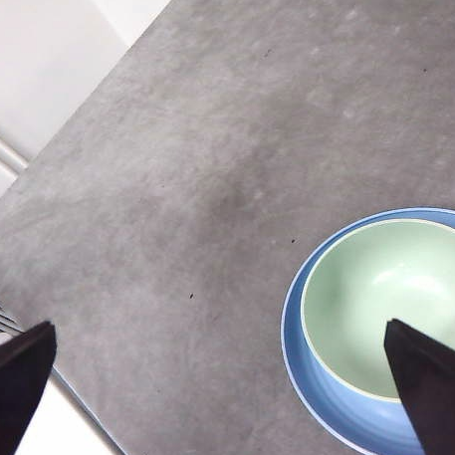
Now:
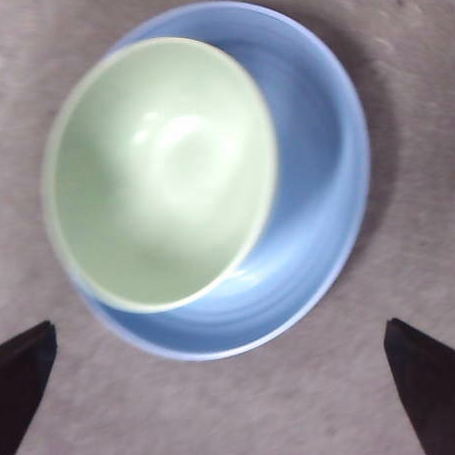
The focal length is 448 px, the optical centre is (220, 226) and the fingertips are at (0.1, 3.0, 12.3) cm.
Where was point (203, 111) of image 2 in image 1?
[439, 278]
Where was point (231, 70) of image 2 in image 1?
out of view
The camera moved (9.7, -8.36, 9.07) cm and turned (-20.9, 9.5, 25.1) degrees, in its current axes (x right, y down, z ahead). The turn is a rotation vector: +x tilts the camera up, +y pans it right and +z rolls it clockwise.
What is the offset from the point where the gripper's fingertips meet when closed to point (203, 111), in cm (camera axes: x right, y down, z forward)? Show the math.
Match in image 1: (439, 278)
Lens distortion: small
With the camera's turn undone = (439, 278) rotated by (20.9, -9.5, -25.1) degrees = (330, 36)
Disparity in x = 330 - 203 = 127 px
Pixels from centre = 330 - 220 = 110 px
Depth = (focal length * move right - pixels from centre * move ahead) / disparity = (448 * 9.7 - 110 * 9.07) / 127 = (4345.6 - 997.7) / 127 = 3347.9 / 127 = 26.4 cm
Right of the camera = (x - centre x) * depth / focal length = (203 - 220) * 26.4 / 448 = -1.0 cm
Down from the camera = (y - centre y) * depth / focal length = (111 - 226) * 26.4 / 448 = -6.8 cm
From the fingertips = (right, down, depth) - fingertips = (-1.0, -6.8, 26.4) - (0.1, 3.0, 12.3) = (-1.1, -9.8, 14.1) cm
Is that point where the fingertips would close? no
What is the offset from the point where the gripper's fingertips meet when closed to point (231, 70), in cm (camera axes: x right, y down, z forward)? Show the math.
Match in image 1: out of view, so can't triangulate
Depth ≈ 21.5 cm
Right of the camera = (x - centre x) * depth / focal length = (231 - 220) * 21.5 / 448 = 0.5 cm
Down from the camera = (y - centre y) * depth / focal length = (70 - 226) * 21.5 / 448 = -7.5 cm
From the fingertips = (right, down, depth) - fingertips = (0.5, -7.5, 21.5) - (0.1, 3.0, 12.3) = (0.4, -10.5, 9.2) cm
Is that point where the fingertips would close? no
